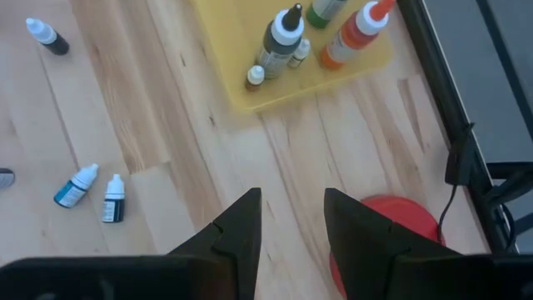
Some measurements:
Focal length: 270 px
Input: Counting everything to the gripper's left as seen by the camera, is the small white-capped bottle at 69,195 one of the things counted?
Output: yes
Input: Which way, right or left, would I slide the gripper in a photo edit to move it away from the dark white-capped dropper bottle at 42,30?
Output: right
